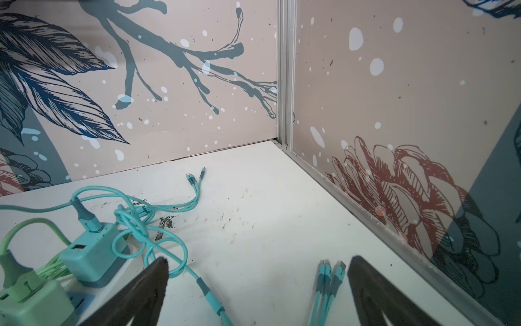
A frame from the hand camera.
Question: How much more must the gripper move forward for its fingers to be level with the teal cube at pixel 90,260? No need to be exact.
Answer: 5 cm

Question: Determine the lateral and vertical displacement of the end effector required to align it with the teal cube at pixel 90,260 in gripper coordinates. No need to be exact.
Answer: Left: 16 cm, then down: 7 cm

